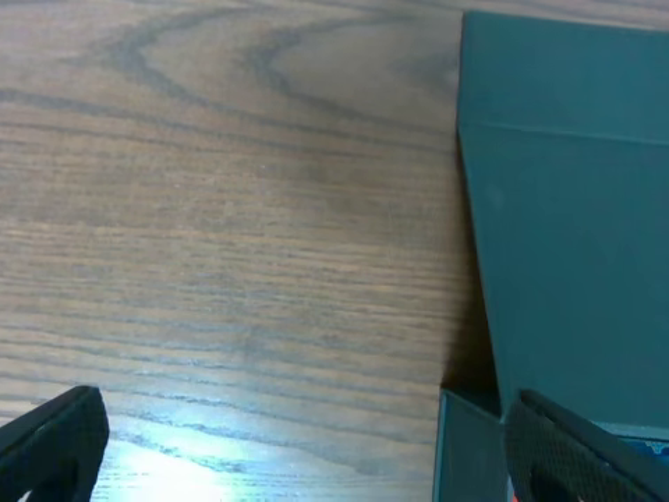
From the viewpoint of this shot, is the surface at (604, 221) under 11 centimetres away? No
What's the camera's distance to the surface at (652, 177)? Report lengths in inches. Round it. 11 inches
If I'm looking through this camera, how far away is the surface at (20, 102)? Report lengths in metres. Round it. 0.27 metres
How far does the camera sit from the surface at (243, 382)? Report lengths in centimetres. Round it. 26 centimetres
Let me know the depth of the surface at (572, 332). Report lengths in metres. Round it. 0.22 metres
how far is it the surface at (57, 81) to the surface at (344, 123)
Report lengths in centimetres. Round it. 18 centimetres
